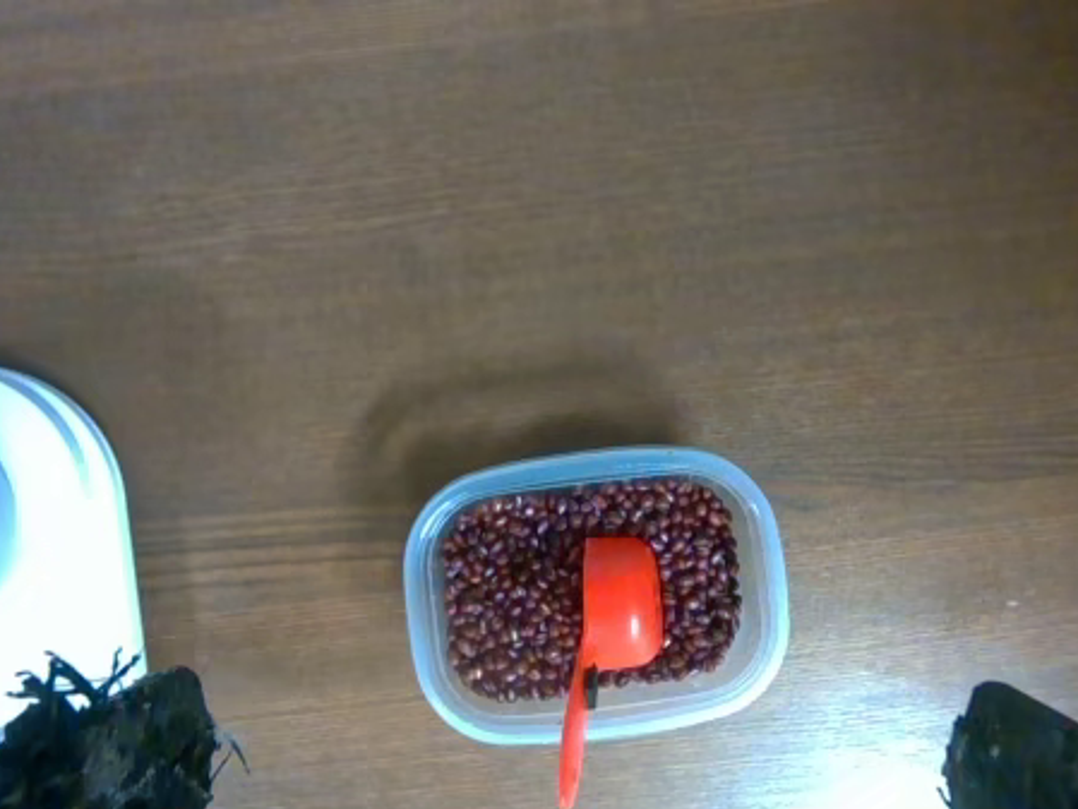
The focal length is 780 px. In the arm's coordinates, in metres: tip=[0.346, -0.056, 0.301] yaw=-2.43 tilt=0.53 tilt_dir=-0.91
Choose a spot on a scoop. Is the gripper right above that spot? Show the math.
Scoop: at (623, 579)
Where the gripper would land: (576, 566)
Offset right in the picture ≈ 0.020 m
Offset up in the picture ≈ -0.004 m
Picture right, in the arm's axes = (cos(yaw), sin(yaw)) = (cos(-2.43), sin(-2.43)) = (-0.757, -0.653)
Picture up, in the arm's axes = (-sin(yaw), cos(yaw)) = (0.653, -0.757)
Move = offset right × picture right + offset up × picture up = 0.020 × (-0.757, -0.653) + (-0.004) × (0.653, -0.757) = (-0.018, -0.010) m
Target = tip + move = (0.346, -0.056) + (-0.018, -0.010) = (0.328, -0.066) m
Length of the move = √((-0.018)² + (-0.010)²) = 0.021 m
Lined up (within 0.02 m)? 0.021 ≥ 0.02, so no
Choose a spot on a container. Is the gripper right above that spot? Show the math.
Container: at (642, 709)
Where the gripper would land: (576, 566)
Offset right in the picture ≈ 0.029 m
Offset up in the picture ≈ -0.060 m
Picture right, in the arm's axes = (cos(yaw), sin(yaw)) = (cos(-2.43), sin(-2.43)) = (-0.757, -0.653)
Picture up, in the arm's axes = (-sin(yaw), cos(yaw)) = (0.653, -0.757)
Move = offset right × picture right + offset up × picture up = 0.029 × (-0.757, -0.653) + (-0.060) × (0.653, -0.757) = (-0.061, 0.026) m
Target = tip + move = (0.346, -0.056) + (-0.061, 0.026) = (0.285, -0.030) m
Length of the move = √((-0.061)² + 0.026²) = 0.066 m
Lined up (within 0.02 m)? 0.066 ≥ 0.02, so no
